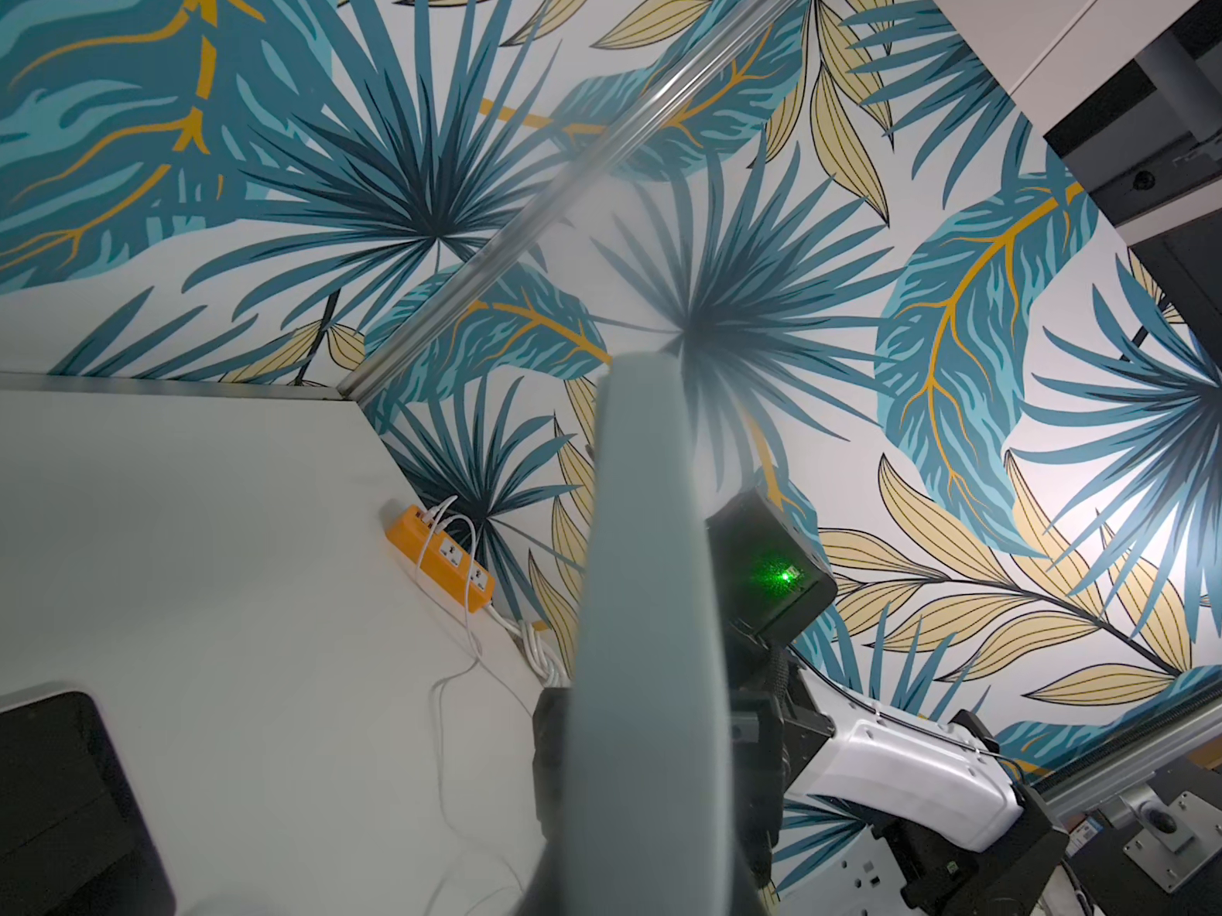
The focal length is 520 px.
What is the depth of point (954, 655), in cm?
71.5
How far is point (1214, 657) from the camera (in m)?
0.67
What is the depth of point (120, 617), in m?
0.38
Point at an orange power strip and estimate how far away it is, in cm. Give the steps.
Position in the image: (449, 562)
Opposite edges: (400, 515), (485, 606)
Apparent size = sqrt((485 - 400)^2 + (606 - 515)^2) = 125 px
True size ≈ 16.1 cm
Distance = focal length * true size / apparent size = 520 * 16.1 / 125 = 67.0 cm
